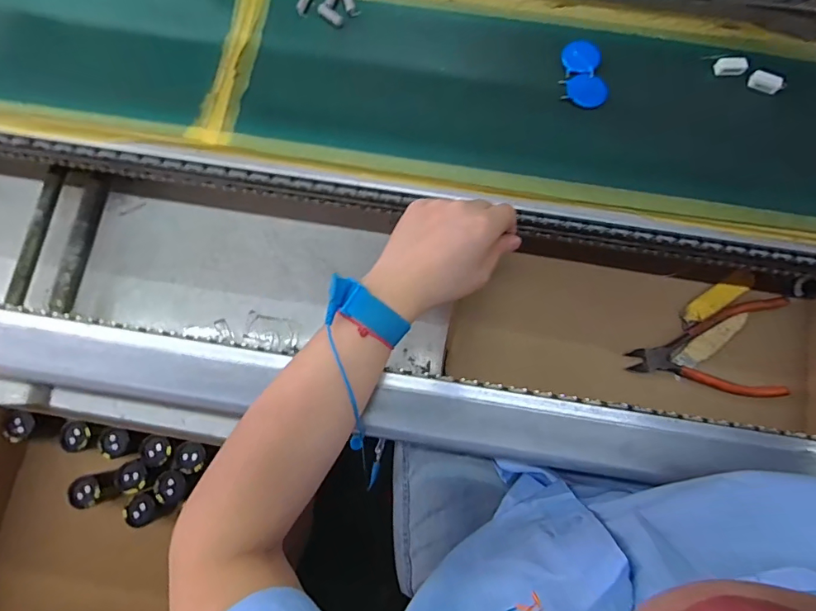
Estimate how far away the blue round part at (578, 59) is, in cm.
40.4
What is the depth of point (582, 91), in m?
0.393
